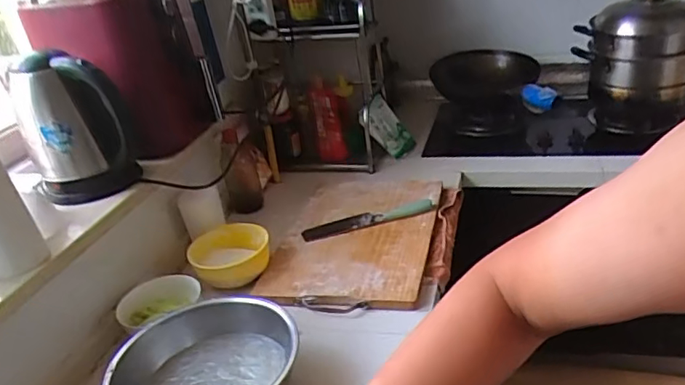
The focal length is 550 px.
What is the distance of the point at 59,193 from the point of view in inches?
40.35

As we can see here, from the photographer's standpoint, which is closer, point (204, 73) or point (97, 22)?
point (97, 22)

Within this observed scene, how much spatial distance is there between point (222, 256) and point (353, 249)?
0.869 ft

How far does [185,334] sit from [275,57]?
78.9cm

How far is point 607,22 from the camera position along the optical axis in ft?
4.359

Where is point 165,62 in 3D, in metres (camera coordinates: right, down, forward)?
(-0.356, -0.262, 1.204)

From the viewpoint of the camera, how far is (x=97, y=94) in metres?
1.005

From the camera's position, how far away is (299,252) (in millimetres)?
1091

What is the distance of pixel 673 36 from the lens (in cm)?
124.5

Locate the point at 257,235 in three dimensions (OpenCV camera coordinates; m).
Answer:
(-0.172, 0.092, 1.160)

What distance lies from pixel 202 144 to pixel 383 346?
0.547 m

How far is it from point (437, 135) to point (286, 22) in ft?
1.533

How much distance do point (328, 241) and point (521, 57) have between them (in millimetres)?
917

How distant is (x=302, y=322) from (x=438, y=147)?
29.43 inches

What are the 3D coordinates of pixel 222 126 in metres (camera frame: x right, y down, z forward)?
(-0.264, -0.145, 1.295)

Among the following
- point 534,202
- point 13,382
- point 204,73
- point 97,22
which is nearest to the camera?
point 13,382

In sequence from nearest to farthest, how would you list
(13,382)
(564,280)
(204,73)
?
(564,280)
(13,382)
(204,73)

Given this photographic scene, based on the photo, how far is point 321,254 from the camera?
107.5 centimetres

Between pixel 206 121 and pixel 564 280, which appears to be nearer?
pixel 564 280

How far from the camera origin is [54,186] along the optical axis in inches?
40.17

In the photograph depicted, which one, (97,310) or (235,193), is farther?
(235,193)

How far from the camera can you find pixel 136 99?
1.255 metres

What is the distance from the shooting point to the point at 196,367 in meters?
0.835
